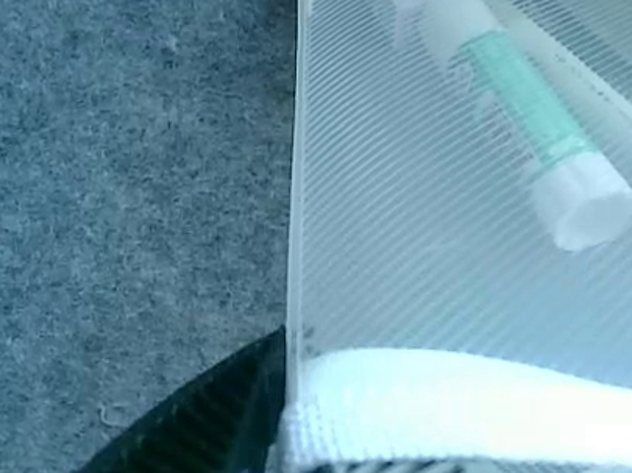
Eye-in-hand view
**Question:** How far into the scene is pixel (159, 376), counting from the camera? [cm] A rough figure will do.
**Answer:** It's roughly 24 centimetres from the lens.

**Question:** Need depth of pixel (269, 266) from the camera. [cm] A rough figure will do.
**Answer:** 24 centimetres, roughly.

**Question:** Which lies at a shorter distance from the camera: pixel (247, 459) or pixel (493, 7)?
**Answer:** Pixel (247, 459) sits closer.

